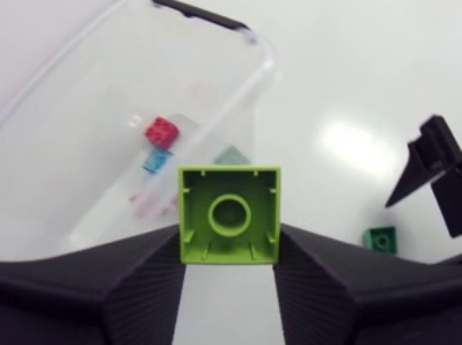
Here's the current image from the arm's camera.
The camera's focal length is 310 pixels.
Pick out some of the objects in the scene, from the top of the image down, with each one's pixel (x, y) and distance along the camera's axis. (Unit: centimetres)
red block: [161, 133]; 37.2 cm
blue block: [157, 157]; 36.6 cm

